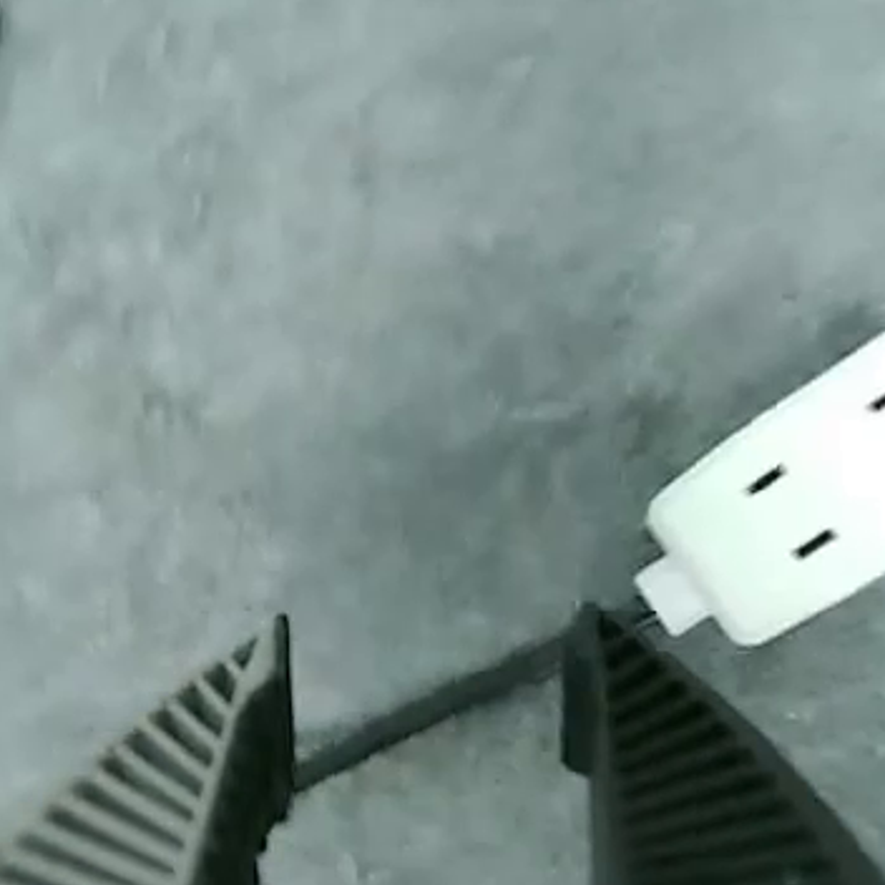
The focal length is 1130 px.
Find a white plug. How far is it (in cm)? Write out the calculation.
Pixel: (881, 456)
Endpoints: (758, 417), (870, 582)
Apparent span = sqrt((870 - 758)^2 + (582 - 417)^2) = 199 px
Actual span: about 3.0 cm
Distance = focal length * actual span / apparent span = 1130 * 3.0 / 199 = 17.0 cm
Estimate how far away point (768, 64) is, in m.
0.219
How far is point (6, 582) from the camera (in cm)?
22.0
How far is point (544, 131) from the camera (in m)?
0.223
